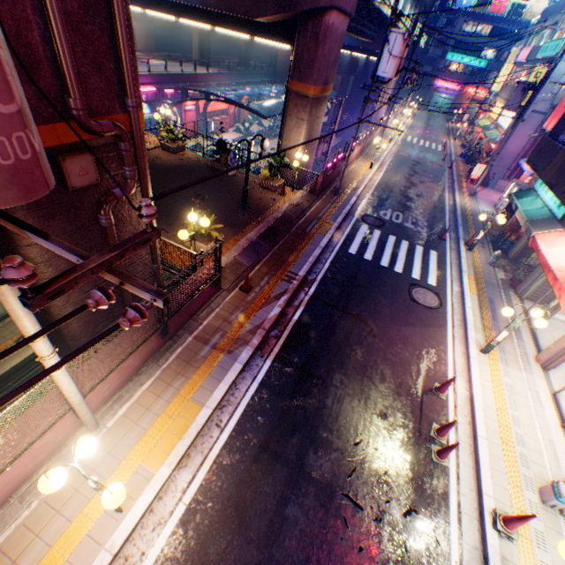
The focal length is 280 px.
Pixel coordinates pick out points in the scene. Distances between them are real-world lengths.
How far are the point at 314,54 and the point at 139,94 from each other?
1093cm

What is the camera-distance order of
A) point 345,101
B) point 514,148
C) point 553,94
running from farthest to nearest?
point 345,101, point 514,148, point 553,94

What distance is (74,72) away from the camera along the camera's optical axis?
425cm

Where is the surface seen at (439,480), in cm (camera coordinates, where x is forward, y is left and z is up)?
(656, -364, -460)

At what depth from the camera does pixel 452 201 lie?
20.8 m

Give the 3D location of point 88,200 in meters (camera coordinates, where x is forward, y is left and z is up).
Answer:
(5.63, 3.86, 1.63)

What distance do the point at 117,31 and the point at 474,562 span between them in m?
11.6

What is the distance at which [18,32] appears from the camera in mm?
3732

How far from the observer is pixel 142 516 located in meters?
5.13

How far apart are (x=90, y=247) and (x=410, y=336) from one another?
9.74 metres

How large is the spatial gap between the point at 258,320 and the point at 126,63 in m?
6.69

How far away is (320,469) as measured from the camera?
6.31 metres

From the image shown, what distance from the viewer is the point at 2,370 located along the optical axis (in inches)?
481

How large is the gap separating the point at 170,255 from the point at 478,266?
1426cm

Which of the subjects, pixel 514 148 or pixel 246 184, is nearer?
pixel 246 184

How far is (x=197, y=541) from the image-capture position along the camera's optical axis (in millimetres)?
5098

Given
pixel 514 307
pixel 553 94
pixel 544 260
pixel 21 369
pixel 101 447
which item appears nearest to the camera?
pixel 101 447

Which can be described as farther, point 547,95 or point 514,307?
point 547,95

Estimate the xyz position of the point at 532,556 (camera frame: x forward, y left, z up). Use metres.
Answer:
(5.62, -4.98, -5.46)

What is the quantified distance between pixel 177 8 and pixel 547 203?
68.3 ft

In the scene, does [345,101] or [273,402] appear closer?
[273,402]

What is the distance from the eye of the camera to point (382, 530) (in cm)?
570

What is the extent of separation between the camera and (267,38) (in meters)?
14.3
